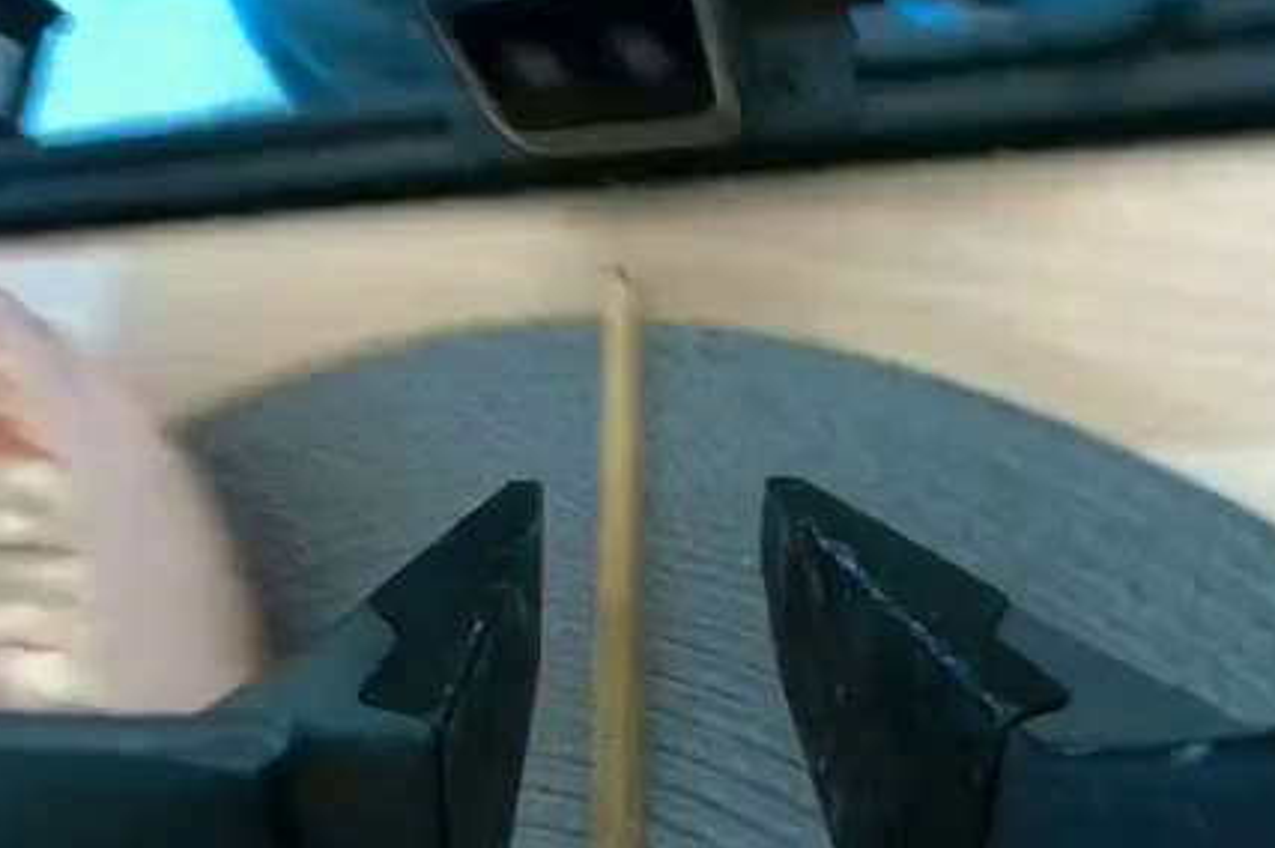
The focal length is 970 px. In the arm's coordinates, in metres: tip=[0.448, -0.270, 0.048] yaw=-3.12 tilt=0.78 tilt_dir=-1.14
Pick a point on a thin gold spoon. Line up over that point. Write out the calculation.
Thin gold spoon: at (619, 518)
Where the gripper would land: (748, 573)
Gap right in the picture ≈ -0.022 m
Gap up in the picture ≈ 0.010 m
Picture right, in the arm's axes = (cos(yaw), sin(yaw)) = (cos(-3.12), sin(-3.12)) = (-1.000, -0.022)
Picture up, in the arm's axes = (-sin(yaw), cos(yaw)) = (0.022, -1.000)
Move = gap right * picture right + gap up * picture up = -0.022 * (-1.000, -0.022) + 0.010 * (0.022, -1.000) = (0.022, -0.010) m
New position = tip + move = (0.448, -0.270) + (0.022, -0.010) = (0.470, -0.280) m
Distance to move = sqrt(0.022^2 + (-0.010)^2) = 0.024 m
Lined up already (within 0.02 m)? 0.024 >= 0.02, so no
